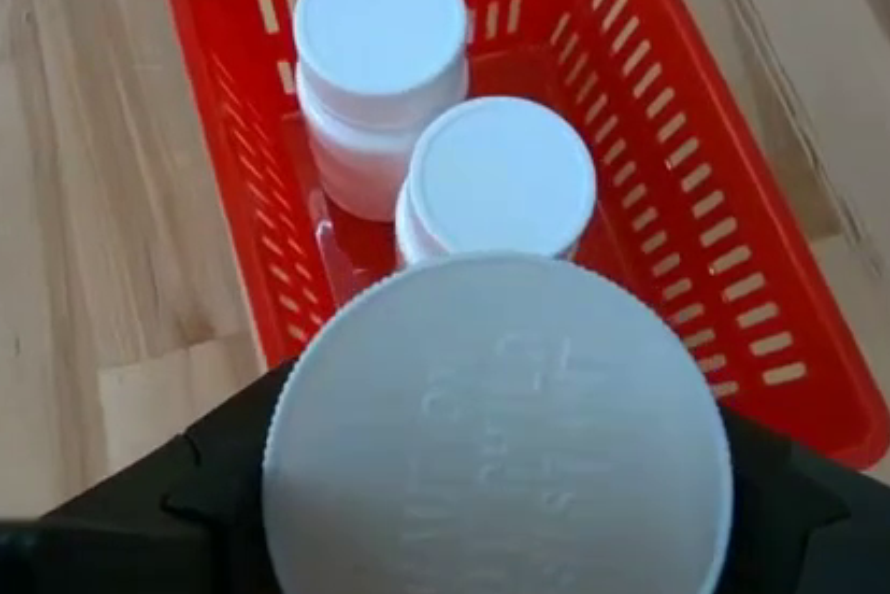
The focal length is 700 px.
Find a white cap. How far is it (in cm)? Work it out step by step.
Position in the image: (497, 485)
Opposite edges: (267, 451), (727, 448)
Span in pixels = √((727 − 267)² + (451 − 448)²) = 460 px
Real span ≈ 4.5 cm
Distance = focal length × real span / span in pixels = 700 × 4.5 / 460 = 6.8 cm
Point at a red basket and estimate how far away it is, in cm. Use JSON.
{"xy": [587, 46], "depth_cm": 19.3}
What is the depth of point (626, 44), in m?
0.175
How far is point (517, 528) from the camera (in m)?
0.066
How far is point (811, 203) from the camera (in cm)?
20.8
